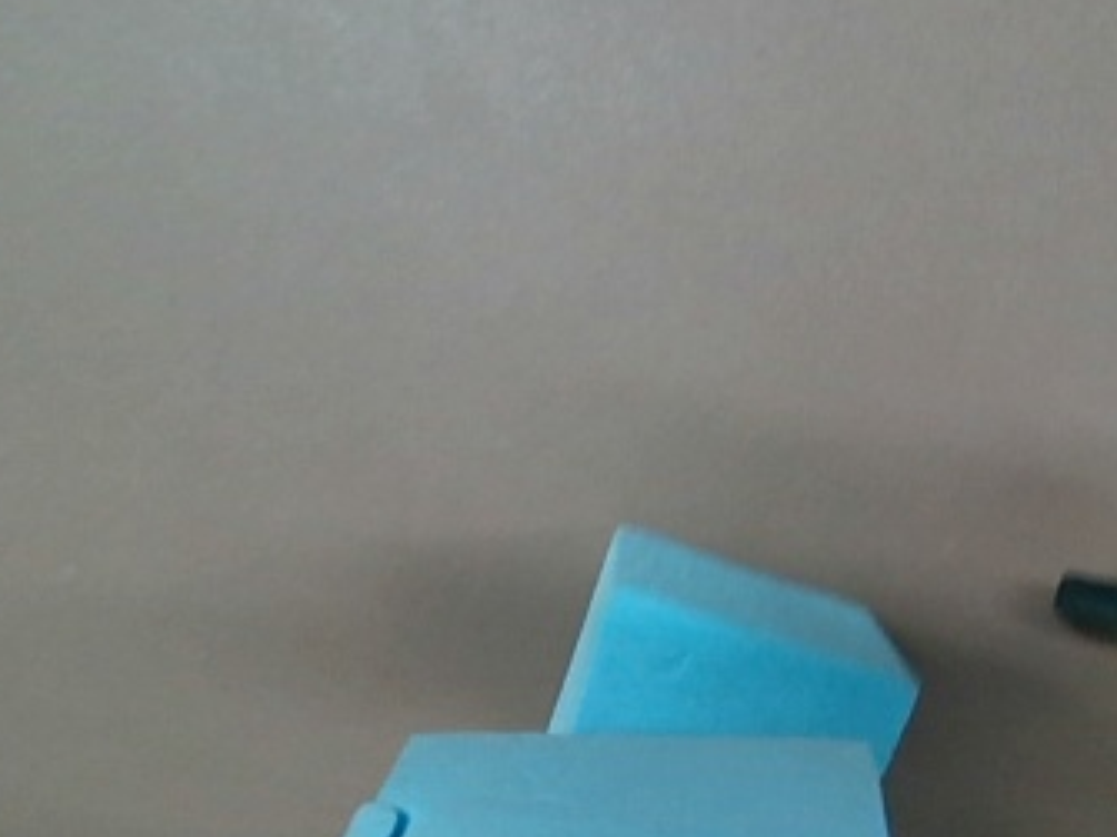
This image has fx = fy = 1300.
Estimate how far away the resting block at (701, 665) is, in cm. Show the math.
Physical size ≈ 5.5 cm
Edge pixels: (585, 626), (901, 733)
Size in the image = √((901 − 585)² + (733 − 626)²) = 334 px
Distance = focal length × physical size ÷ size in the image = 1300 × 5.5 ÷ 334 = 21.4 cm
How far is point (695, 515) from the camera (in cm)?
27.9
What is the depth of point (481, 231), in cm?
26.6
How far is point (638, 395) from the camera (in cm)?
27.4
